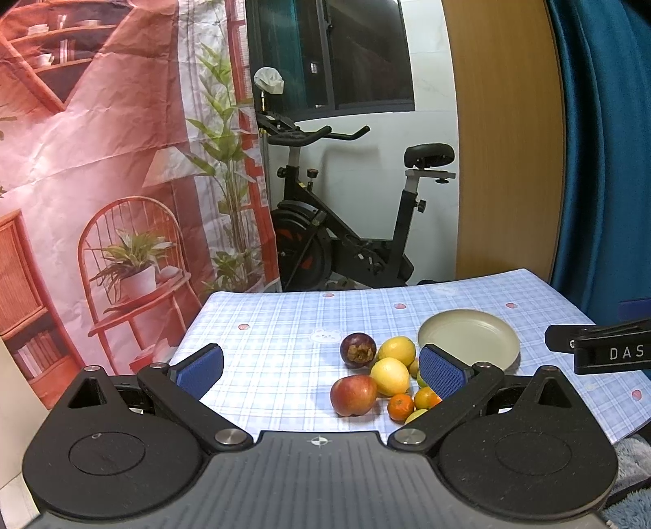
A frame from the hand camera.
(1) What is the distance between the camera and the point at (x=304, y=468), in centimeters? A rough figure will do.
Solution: approx. 5 cm
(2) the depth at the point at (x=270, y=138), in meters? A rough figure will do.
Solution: approx. 1.15 m
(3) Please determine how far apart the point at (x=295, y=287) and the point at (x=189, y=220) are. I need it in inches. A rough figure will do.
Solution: approx. 29 in
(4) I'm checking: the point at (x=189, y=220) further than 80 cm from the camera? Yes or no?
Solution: yes
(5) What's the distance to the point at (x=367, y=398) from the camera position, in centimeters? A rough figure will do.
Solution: approx. 39 cm
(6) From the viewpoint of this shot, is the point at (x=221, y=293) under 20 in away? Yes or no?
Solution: no
